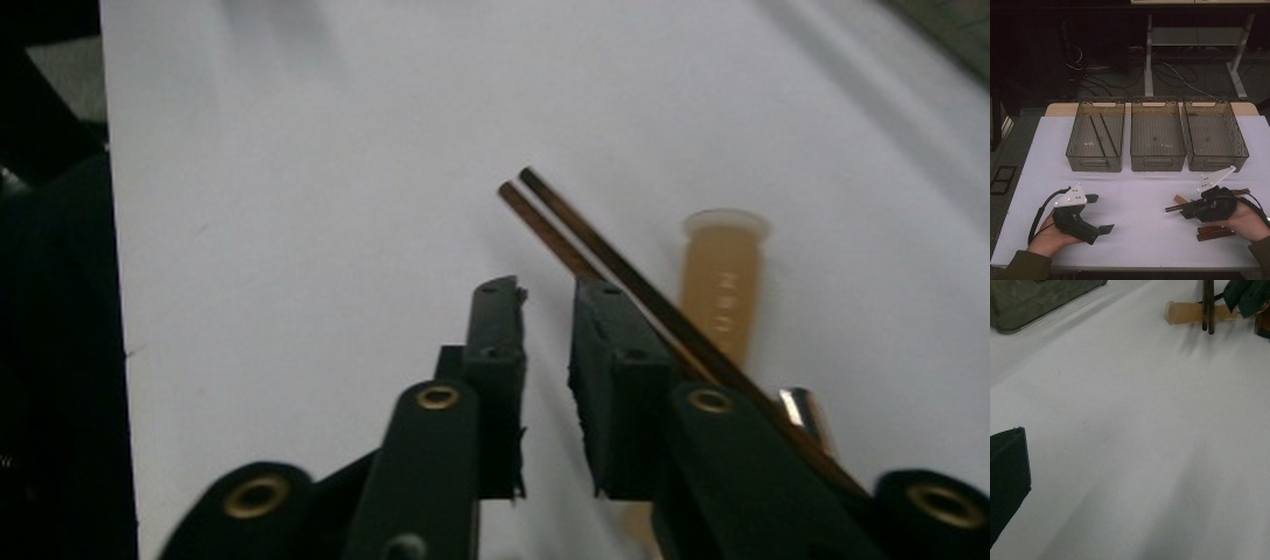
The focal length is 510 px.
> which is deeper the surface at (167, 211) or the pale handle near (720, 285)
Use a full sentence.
Of the surface at (167, 211) and the pale handle near (720, 285), the one farther from the camera is the surface at (167, 211).
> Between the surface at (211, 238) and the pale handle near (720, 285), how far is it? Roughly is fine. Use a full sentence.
distance from the pale handle near (720, 285) to the surface at (211, 238) is roughly 16 centimeters
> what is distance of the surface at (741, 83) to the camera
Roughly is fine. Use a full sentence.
From the lens, the surface at (741, 83) is about 16 centimeters away.
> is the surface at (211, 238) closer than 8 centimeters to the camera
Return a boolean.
False
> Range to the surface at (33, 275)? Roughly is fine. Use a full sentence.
Measured from the camera, the surface at (33, 275) is 26 centimeters away.
